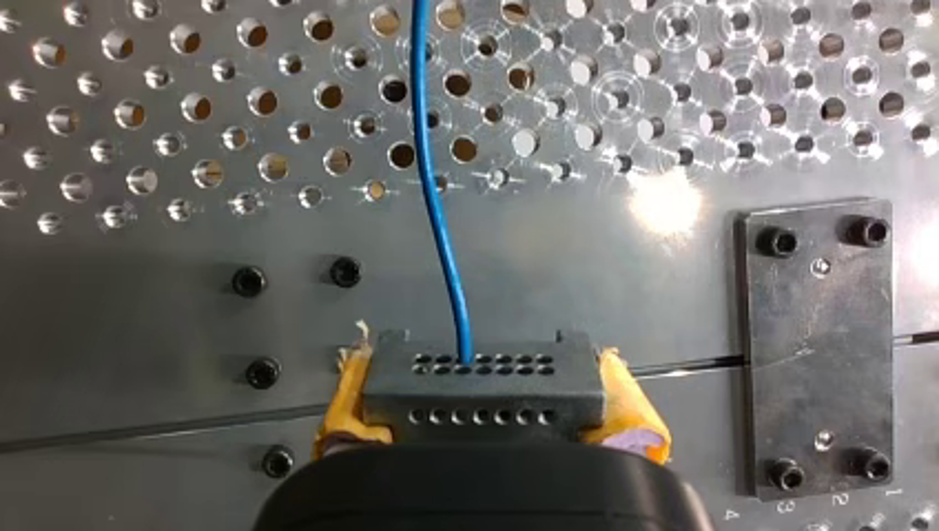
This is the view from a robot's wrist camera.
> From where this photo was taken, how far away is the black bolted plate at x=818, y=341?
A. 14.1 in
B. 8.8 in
B.
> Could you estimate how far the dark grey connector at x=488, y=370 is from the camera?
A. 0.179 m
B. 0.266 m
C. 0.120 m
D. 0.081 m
C.
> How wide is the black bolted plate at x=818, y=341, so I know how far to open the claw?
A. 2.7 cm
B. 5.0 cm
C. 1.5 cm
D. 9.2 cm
B.
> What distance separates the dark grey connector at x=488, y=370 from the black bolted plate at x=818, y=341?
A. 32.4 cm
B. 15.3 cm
B.
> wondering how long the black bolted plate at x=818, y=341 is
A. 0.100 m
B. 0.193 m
A.
